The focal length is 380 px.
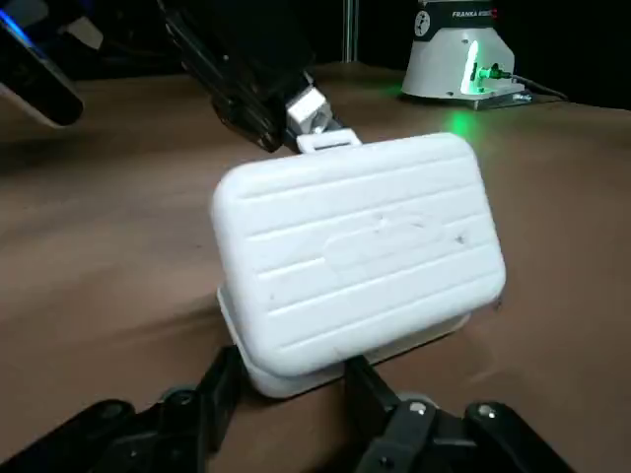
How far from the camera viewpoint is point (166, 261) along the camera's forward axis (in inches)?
9.46

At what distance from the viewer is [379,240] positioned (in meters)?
0.13

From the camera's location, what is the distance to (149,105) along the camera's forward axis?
0.68 meters

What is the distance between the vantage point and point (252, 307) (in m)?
0.12

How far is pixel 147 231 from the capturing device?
276mm

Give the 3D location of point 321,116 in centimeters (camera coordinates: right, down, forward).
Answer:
(0.2, -5.7, 17.4)

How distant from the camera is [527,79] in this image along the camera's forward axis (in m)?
0.69

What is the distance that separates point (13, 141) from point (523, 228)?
0.60m

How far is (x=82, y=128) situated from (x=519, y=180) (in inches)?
22.39

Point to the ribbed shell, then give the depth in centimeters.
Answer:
[360,260], 13.0 centimeters

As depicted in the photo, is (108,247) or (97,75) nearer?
(108,247)

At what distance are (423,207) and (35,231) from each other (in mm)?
282

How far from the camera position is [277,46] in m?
0.15

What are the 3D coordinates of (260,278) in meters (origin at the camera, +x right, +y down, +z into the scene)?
(-0.017, 0.011, 0.118)

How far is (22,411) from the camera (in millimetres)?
149

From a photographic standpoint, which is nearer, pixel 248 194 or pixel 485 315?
pixel 248 194

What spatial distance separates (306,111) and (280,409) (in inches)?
4.94

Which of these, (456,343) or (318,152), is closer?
(318,152)
